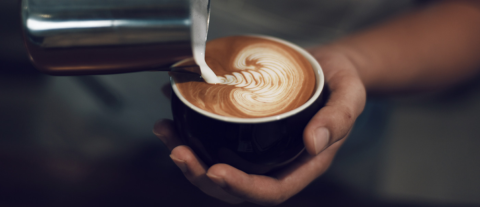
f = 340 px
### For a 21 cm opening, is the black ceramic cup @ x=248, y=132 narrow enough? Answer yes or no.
yes

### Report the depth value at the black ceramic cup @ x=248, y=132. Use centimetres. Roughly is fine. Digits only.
21

